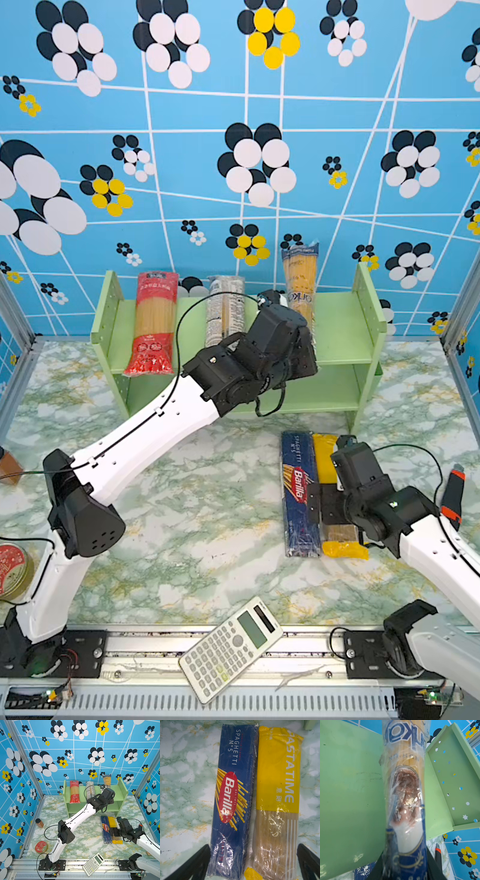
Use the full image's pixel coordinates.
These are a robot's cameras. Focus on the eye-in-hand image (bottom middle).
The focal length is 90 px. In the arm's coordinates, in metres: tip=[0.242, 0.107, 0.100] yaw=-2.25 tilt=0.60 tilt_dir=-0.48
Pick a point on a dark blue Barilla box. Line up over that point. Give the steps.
Dark blue Barilla box: at (233, 789)
Where the gripper would land: (257, 833)
Offset right in the picture ≈ -0.040 m
Offset up in the picture ≈ 0.070 m
Picture right, in the arm's axes = (cos(yaw), sin(yaw)) = (cos(-2.25), sin(-2.25)) = (-0.628, -0.778)
Picture up, in the arm's axes = (-sin(yaw), cos(yaw)) = (0.778, -0.628)
Move = offset right × picture right + offset up × picture up = -0.040 × (-0.628, -0.778) + 0.070 × (0.778, -0.628) = (0.080, -0.013) m
Target = tip + move = (0.242, 0.107) + (0.080, -0.013) = (0.322, 0.094) m
Distance to move = √(0.080² + (-0.013)²) = 0.081 m
Lined up before the move (within 0.02 m)? 0.081 ≥ 0.02, so no
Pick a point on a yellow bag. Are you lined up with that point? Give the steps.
Yellow bag: at (277, 775)
Where the gripper would land: (257, 833)
Offset right in the picture ≈ 0.037 m
Offset up in the picture ≈ 0.093 m
Picture right, in the arm's axes = (cos(yaw), sin(yaw)) = (cos(-2.25), sin(-2.25)) = (-0.628, -0.778)
Picture up, in the arm's axes = (-sin(yaw), cos(yaw)) = (0.778, -0.628)
Move = offset right × picture right + offset up × picture up = 0.037 × (-0.628, -0.778) + 0.093 × (0.778, -0.628) = (0.049, -0.087) m
Target = tip + move = (0.242, 0.107) + (0.049, -0.087) = (0.291, 0.020) m
Distance to move = √(0.049² + (-0.087)²) = 0.100 m
Lined up (within 0.02 m)? 0.100 ≥ 0.02, so no
